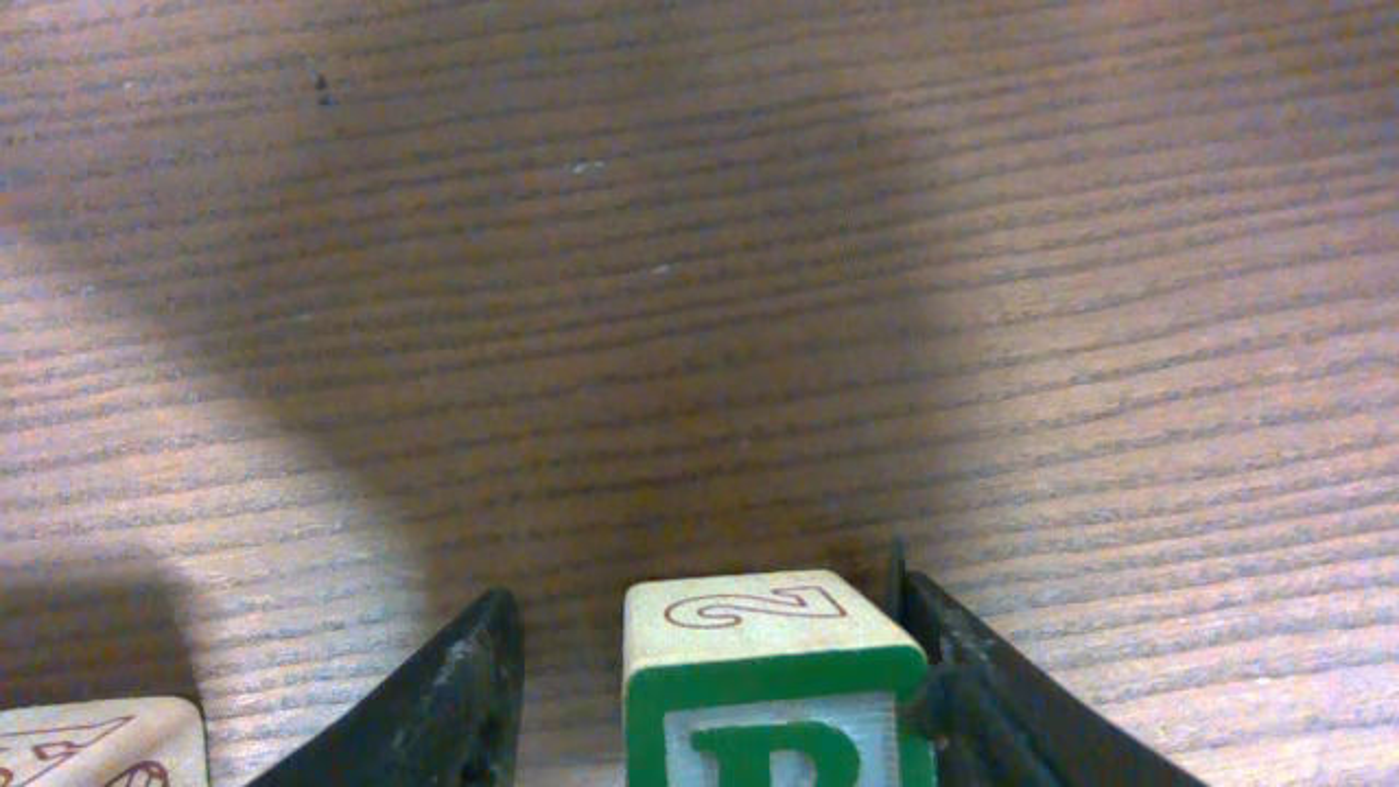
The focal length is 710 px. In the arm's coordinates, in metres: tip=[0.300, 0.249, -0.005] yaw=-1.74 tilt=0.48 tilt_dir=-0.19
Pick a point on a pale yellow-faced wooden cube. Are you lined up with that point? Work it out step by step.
Pale yellow-faced wooden cube: pixel (110, 742)
Going straight down, the gripper lands at: (691, 650)
Gap right in the picture ≈ -0.070 m
Gap up in the picture ≈ -0.008 m
Picture right, in the arm's axes = (cos(yaw), sin(yaw)) = (cos(-1.74), sin(-1.74)) = (-0.168, -0.986)
Picture up, in the arm's axes = (-sin(yaw), cos(yaw)) = (0.986, -0.168)
Move = gap right × picture right + gap up × picture up = -0.070 × (-0.168, -0.986) + (-0.008) × (0.986, -0.168) = (0.004, 0.070) m
Goal = tip + move = (0.300, 0.249) + (0.004, 0.070) = (0.304, 0.319) m
Length of the move = √(0.004² + 0.070²) = 0.070 m
Lined up (within 0.02 m)? 0.070 ≥ 0.02, so no
